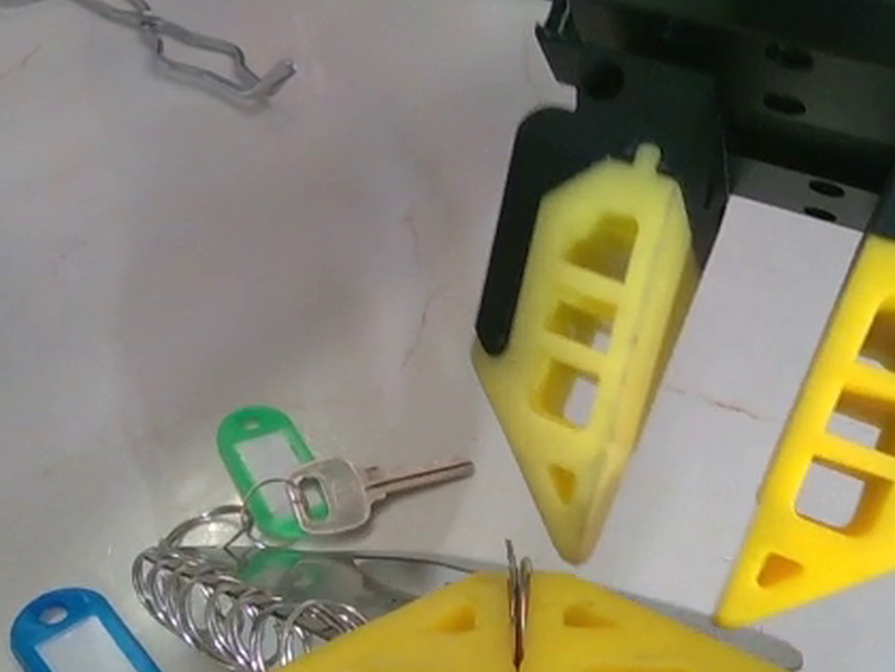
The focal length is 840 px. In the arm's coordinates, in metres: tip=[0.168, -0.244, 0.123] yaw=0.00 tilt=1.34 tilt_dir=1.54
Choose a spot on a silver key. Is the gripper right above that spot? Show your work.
Silver key: at (333, 485)
Spot straight below the gripper: below the image
Error right in the image ≈ -0.040 m
Error up in the image ≈ 0.100 m
Image right, in the arm's axes = (cos(yaw), sin(yaw)) = (cos(0.00), sin(0.00)) = (1.000, 0.000)
Image up, in the arm's axes = (-sin(yaw), cos(yaw)) = (0.000, 1.000)
Move = error right · image right + error up · image up = -0.040 · (1.000, 0.000) + 0.100 · (0.000, 1.000) = (-0.040, 0.100) m
New position = tip + move = (0.168, -0.244) + (-0.040, 0.100) = (0.128, -0.144) m
Distance to move = √((-0.040)² + 0.100²) = 0.108 m
Lined up (within 0.02 m)? 0.108 ≥ 0.02, so no
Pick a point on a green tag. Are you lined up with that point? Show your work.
Green tag: at (263, 446)
Spot straight below the gripper: below the image
Error right in the image ≈ -0.062 m
Error up in the image ≈ 0.112 m
Image right, in the arm's axes = (cos(yaw), sin(yaw)) = (cos(0.00), sin(0.00)) = (1.000, 0.000)
Image up, in the arm's axes = (-sin(yaw), cos(yaw)) = (0.000, 1.000)
Move = error right · image right + error up · image up = -0.062 · (1.000, 0.000) + 0.112 · (0.000, 1.000) = (-0.062, 0.112) m
New position = tip + move = (0.168, -0.244) + (-0.062, 0.112) = (0.106, -0.132) m
Distance to move = √((-0.062)² + 0.112²) = 0.128 m
Lined up (within 0.02 m)? 0.128 ≥ 0.02, so no
